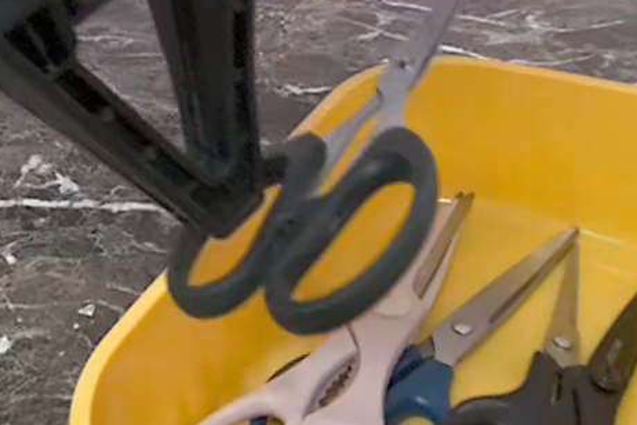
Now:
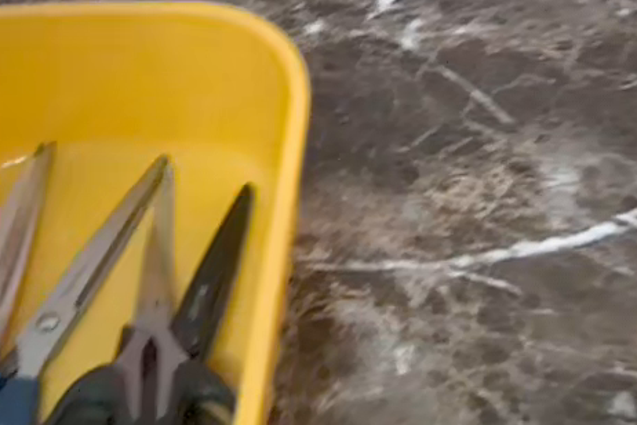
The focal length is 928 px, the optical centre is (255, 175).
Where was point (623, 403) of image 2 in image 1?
out of view
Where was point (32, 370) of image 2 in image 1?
[447, 360]
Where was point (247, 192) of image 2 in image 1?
out of view
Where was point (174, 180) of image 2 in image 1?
[581, 252]
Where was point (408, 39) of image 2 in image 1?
out of view
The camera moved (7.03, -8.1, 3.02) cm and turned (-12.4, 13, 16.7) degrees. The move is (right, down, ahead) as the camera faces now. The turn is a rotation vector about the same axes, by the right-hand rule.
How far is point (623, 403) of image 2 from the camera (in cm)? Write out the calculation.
Same point in image 1: out of view, so can't triangulate
Depth by eye ~ 28.2 cm
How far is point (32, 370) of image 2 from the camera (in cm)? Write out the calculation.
Same point in image 1: (447, 360)
Lens distortion: small, but non-square pixels can throw off triangulation
Depth by eye ~ 31.1 cm
